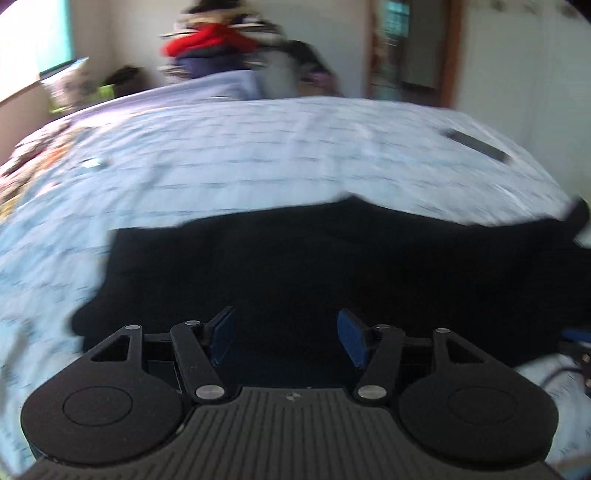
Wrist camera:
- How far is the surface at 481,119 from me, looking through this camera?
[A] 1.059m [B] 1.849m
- A
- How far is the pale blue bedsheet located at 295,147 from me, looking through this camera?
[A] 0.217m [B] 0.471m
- B
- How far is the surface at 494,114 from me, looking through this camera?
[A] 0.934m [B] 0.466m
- A
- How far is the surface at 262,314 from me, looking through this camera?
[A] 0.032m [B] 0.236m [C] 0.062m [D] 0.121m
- B
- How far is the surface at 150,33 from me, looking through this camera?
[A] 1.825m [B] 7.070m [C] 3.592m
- A
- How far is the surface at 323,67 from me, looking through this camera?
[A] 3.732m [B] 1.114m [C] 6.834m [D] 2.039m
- D
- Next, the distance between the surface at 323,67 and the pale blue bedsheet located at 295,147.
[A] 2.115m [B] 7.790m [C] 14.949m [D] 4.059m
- A
